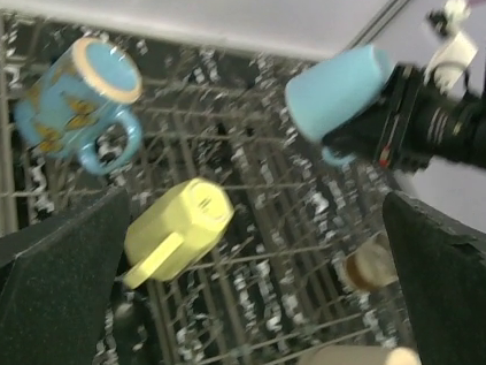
If air were blown at the light blue mug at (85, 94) from the photo's middle outward, which way would the light blue mug be pushed, right or left?
Options: left | right
=> left
Would nudging the camera rightward bring the light blue mug closer to the middle of the view?
Options: no | yes
=> no
